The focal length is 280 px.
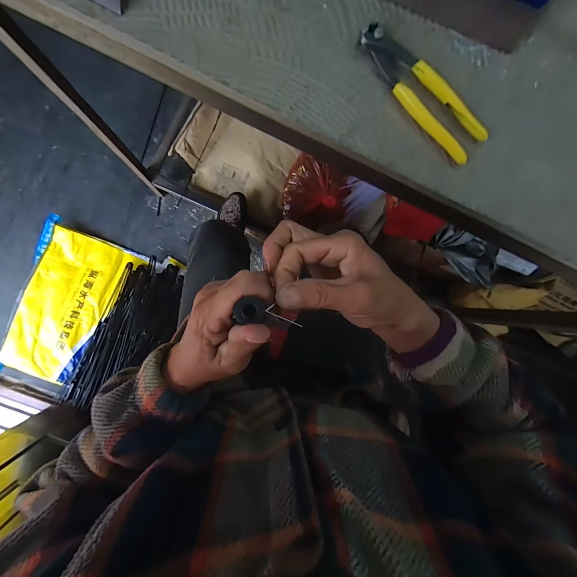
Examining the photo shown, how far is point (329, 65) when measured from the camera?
288 millimetres

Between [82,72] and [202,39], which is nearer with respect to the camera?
[202,39]

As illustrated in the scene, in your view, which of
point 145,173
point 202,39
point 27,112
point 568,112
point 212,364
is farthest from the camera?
point 27,112

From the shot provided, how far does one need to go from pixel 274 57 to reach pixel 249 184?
0.704 metres

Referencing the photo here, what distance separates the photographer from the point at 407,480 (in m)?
0.210

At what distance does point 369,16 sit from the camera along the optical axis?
0.294 meters

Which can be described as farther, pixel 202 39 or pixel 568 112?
pixel 568 112

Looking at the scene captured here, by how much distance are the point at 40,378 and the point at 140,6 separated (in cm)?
119.0

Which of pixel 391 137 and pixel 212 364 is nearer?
pixel 212 364

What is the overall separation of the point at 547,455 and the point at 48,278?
1298 millimetres

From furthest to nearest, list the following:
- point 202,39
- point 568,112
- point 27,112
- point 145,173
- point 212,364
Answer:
point 27,112 → point 145,173 → point 568,112 → point 202,39 → point 212,364

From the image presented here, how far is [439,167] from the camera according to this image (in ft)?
0.986

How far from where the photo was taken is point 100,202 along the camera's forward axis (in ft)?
3.312

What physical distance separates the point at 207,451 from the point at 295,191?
0.856 metres

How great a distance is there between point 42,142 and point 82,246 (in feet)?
1.345

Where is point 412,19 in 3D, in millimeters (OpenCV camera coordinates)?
(135, -292, 304)

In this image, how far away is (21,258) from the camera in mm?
954

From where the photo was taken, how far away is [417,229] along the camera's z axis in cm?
75.7

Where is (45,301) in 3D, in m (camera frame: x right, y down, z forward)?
(-0.852, 0.044, 0.985)

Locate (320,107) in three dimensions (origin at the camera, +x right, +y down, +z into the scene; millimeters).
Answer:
(33, -183, 284)

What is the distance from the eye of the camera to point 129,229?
1.028 meters

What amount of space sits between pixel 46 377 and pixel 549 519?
1322 millimetres

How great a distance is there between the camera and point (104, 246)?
1.003m
